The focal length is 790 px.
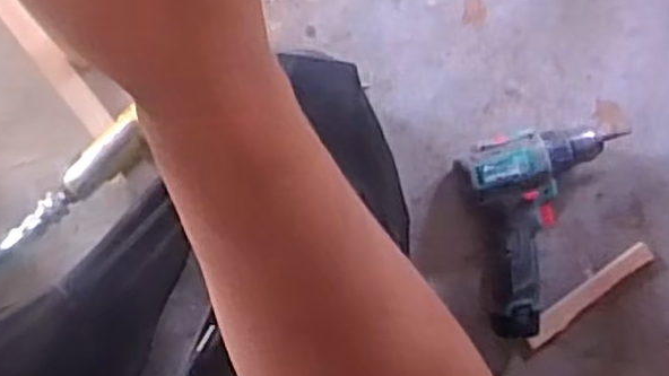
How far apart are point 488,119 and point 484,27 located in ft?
0.328

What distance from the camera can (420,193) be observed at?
2.788 feet

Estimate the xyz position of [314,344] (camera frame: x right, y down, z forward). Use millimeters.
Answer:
(-7, 59, 305)

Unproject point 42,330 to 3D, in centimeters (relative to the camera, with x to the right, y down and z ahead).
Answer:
(-17.5, 8.4, 48.1)

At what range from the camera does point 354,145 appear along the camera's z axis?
64.2cm

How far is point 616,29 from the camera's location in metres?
0.869

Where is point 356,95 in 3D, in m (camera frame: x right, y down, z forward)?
(0.020, -0.082, 0.692)

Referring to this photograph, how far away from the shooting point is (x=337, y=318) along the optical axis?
298 mm

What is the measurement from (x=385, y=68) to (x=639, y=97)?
0.952 ft

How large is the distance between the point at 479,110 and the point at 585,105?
0.128 m

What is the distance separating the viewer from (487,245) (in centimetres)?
83.6

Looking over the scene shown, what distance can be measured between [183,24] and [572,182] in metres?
0.727

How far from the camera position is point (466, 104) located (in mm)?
852

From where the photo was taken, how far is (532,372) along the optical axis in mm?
885

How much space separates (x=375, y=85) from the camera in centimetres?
83.7

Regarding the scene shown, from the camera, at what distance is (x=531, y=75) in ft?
2.826
